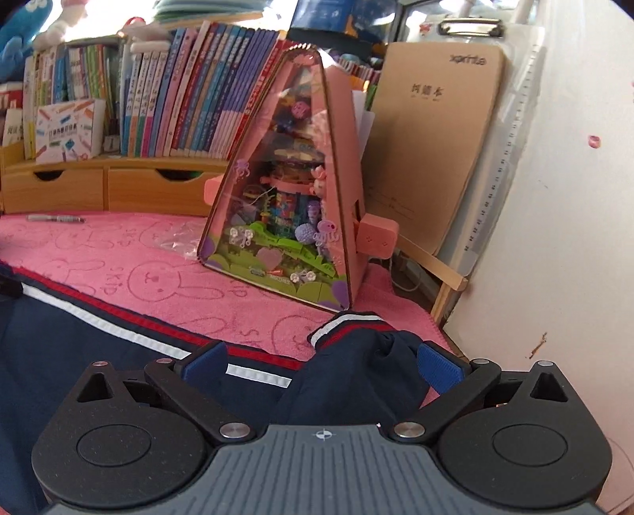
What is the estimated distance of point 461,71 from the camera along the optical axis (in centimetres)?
25.1

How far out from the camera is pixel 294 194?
0.884ft

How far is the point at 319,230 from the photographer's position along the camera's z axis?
0.885ft

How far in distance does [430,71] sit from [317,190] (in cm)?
22.0

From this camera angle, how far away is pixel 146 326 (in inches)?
8.58

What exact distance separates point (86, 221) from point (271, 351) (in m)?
0.354

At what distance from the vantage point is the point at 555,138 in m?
0.186

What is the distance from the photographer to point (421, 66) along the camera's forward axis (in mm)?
291

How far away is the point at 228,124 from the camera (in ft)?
1.335

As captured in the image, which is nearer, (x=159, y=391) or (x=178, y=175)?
(x=159, y=391)

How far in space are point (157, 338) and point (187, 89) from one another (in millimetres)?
363

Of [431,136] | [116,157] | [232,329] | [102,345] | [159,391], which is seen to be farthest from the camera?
[116,157]

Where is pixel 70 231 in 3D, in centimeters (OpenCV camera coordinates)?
(-36.1, -5.9, 30.5)

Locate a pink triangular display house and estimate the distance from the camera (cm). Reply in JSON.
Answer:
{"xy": [285, 190], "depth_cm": 27.0}

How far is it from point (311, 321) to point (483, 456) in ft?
0.794

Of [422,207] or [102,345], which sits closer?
[102,345]

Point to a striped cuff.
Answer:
[349,322]

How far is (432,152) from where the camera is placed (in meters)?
0.302

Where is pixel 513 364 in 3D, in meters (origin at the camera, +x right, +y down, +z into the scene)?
(0.180, 0.087, 0.232)
